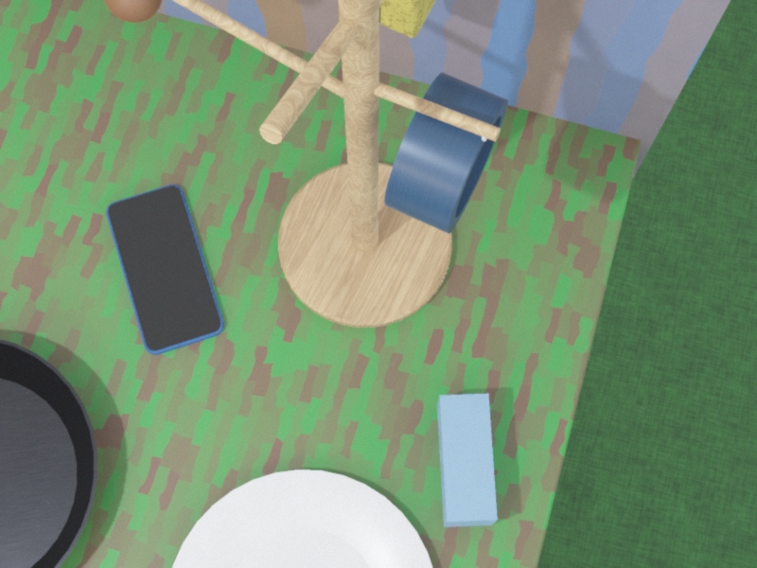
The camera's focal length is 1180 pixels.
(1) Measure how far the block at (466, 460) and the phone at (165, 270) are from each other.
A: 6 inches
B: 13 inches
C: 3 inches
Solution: B
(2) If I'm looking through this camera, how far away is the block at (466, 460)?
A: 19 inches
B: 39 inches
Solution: B
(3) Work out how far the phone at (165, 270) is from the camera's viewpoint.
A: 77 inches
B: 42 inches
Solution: B
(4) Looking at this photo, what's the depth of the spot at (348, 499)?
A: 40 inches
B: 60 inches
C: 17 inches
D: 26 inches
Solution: A
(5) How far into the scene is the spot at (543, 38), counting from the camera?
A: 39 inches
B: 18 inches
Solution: A
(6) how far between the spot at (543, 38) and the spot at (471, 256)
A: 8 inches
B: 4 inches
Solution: A
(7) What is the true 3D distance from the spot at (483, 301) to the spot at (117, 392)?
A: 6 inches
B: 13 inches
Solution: B
